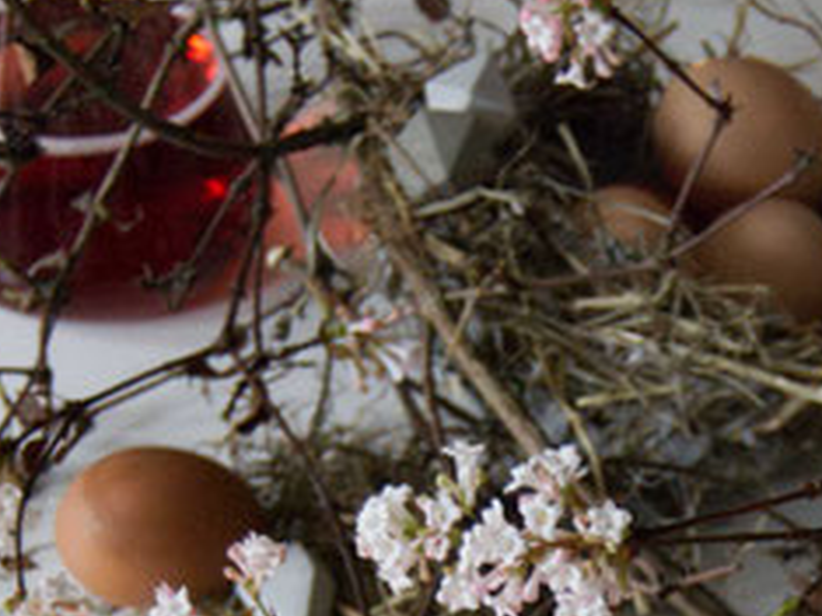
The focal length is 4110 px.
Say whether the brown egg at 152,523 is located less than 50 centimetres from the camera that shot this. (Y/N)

N

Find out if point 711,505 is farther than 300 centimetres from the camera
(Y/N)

N

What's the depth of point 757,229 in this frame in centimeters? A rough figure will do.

108

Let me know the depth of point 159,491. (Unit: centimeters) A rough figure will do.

101

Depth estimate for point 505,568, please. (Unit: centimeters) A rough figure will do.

85

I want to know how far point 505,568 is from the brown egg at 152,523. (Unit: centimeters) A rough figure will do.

19

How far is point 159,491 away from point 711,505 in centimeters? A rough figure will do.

15

